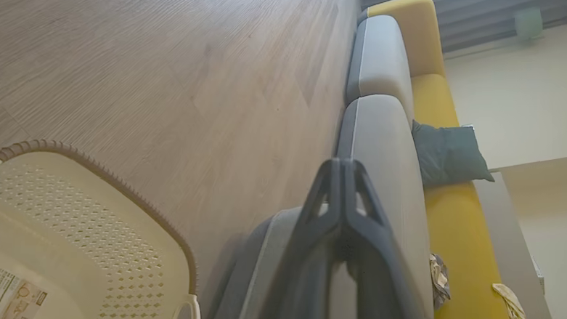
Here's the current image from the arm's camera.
Prompt: Can you tell how far pixel (497, 283) is from the camera? Tell me briefly.
Response: Close to 1.45 m.

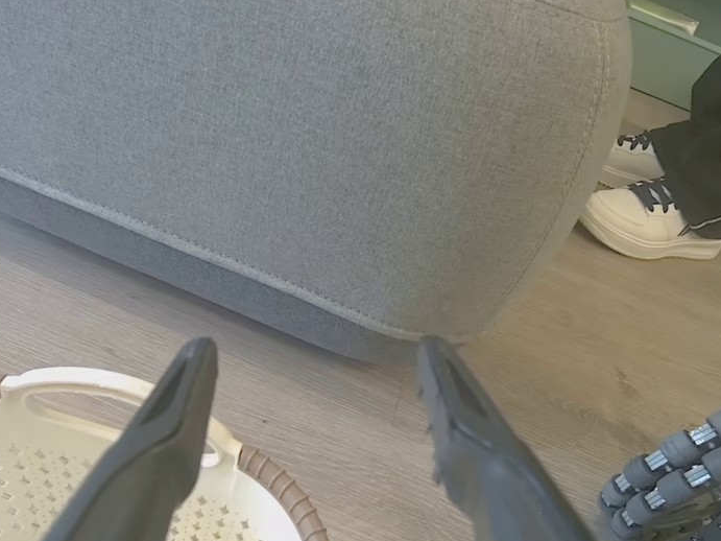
Prompt: Can you tell how far the seat at (243, 89) is from the camera? Tell me briefly.
Response: Close to 0.29 m.

